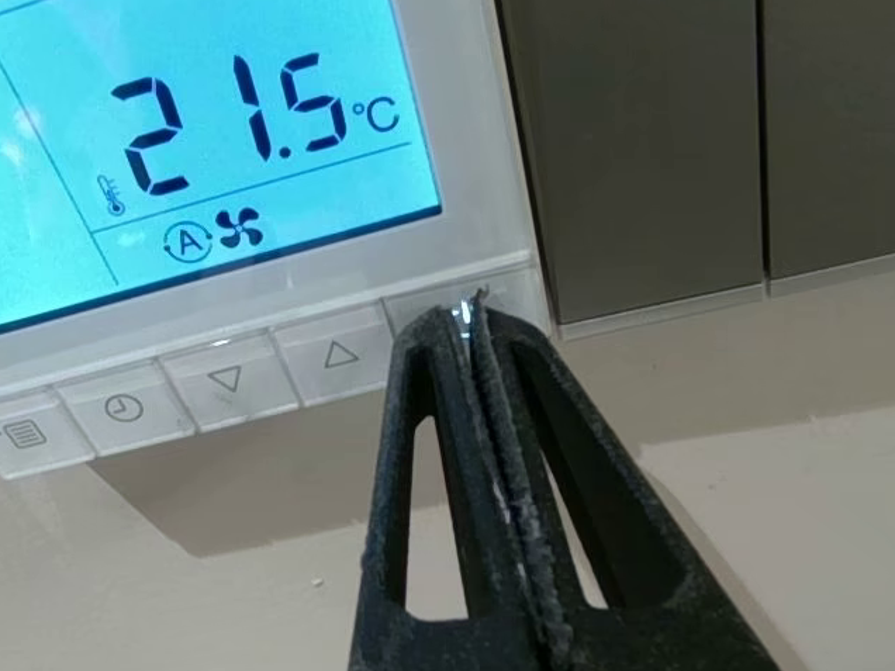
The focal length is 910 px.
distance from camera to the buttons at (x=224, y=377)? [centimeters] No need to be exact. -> Looks like 12cm.
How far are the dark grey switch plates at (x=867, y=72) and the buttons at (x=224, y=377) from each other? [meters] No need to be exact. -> It's about 0.08m.
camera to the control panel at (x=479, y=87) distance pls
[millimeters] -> Estimated at 98mm.
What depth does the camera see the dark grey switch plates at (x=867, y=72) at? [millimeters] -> Approximately 101mm.
